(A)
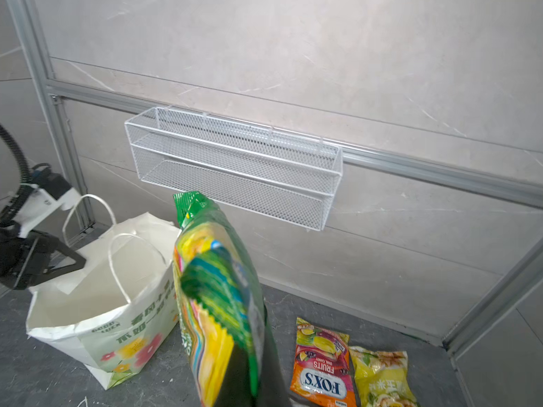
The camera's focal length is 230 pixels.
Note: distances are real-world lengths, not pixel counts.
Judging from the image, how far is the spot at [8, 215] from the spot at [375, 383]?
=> 0.691 metres.
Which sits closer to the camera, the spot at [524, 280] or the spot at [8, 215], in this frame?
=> The spot at [8, 215].
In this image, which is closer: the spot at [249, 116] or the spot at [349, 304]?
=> The spot at [249, 116].
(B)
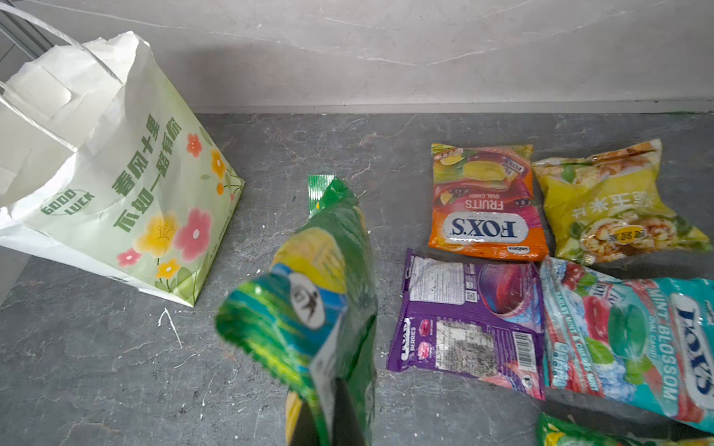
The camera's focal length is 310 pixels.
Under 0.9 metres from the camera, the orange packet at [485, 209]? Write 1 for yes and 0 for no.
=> 1
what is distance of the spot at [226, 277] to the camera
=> 0.448 metres.
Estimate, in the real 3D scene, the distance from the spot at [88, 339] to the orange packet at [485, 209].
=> 0.607 metres.
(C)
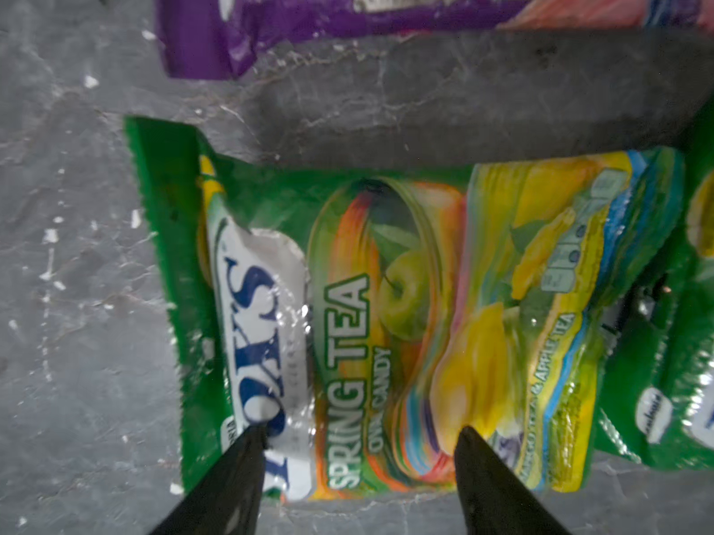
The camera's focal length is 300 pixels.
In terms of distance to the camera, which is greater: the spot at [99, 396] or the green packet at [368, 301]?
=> The spot at [99, 396].
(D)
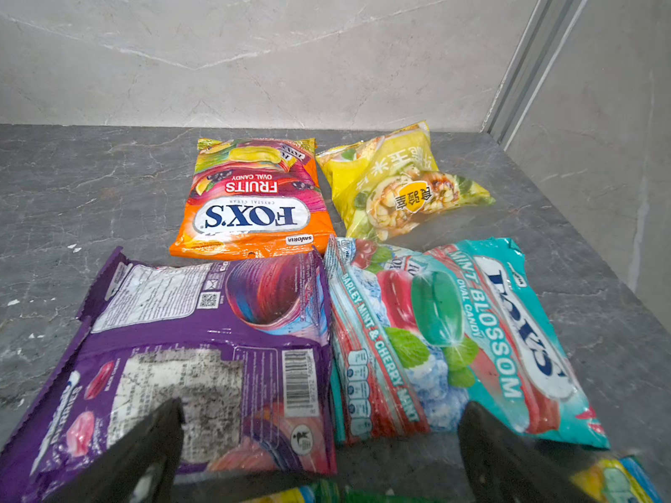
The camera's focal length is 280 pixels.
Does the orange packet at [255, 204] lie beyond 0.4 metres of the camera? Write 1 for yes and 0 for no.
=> 0
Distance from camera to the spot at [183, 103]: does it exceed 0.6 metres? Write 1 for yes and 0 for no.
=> 0
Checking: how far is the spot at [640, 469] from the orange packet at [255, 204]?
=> 0.275 metres.
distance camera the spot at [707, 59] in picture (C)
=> 0.095 metres.
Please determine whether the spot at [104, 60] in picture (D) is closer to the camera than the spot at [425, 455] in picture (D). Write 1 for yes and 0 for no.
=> 0
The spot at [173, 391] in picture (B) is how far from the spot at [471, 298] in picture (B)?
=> 0.396 metres.
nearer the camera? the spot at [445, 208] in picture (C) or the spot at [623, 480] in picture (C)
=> The spot at [445, 208] in picture (C).
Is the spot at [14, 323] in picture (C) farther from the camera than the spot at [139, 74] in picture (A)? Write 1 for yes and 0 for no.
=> 0
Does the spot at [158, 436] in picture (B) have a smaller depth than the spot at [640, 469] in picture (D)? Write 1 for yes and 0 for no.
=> 0
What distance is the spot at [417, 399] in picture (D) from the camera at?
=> 0.149 metres.
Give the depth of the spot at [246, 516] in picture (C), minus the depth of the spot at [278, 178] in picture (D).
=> -0.177 metres.
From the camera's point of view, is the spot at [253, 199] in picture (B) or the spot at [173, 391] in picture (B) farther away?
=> The spot at [253, 199] in picture (B).
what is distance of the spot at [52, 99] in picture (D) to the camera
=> 0.353 metres.
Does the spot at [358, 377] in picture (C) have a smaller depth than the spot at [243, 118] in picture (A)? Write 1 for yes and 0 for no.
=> 1
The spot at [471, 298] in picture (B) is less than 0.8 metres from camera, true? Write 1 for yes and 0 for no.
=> 1
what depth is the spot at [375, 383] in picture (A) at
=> 0.507 metres.
